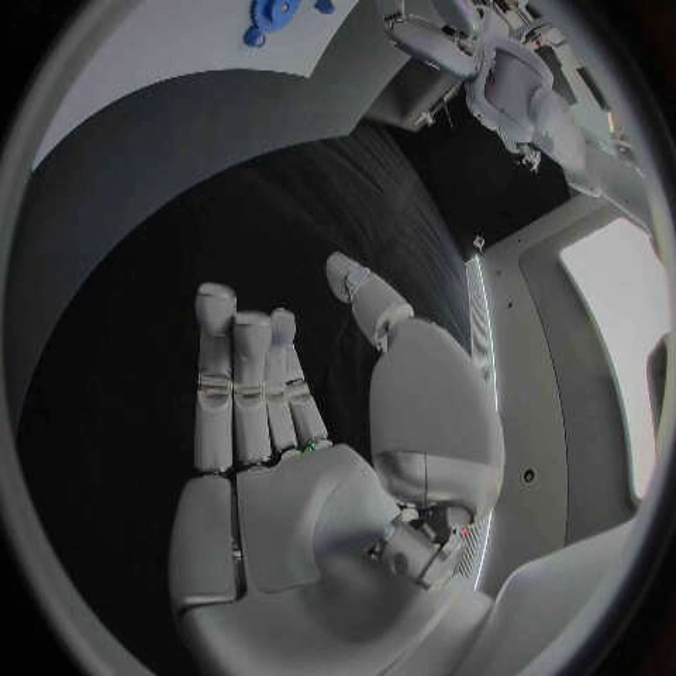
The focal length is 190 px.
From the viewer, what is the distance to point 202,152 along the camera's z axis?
18.7cm

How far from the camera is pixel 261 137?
0.893 ft

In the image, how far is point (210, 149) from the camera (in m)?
0.197

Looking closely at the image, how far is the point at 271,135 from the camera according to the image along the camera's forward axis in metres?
0.292

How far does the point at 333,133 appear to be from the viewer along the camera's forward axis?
0.498m
